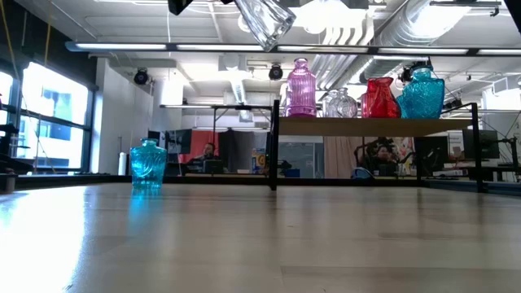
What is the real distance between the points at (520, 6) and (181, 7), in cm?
51.9
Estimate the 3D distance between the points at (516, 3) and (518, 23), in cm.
2.8
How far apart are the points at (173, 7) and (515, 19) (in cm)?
52.6
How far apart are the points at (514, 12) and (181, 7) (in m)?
0.519
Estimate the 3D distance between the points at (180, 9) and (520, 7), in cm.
52.0
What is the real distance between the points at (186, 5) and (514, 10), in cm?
51.0
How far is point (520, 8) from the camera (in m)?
0.378
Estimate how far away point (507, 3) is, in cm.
39.1
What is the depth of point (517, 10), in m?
0.383
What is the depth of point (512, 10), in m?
0.388
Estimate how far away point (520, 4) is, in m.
0.377
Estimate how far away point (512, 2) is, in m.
0.385
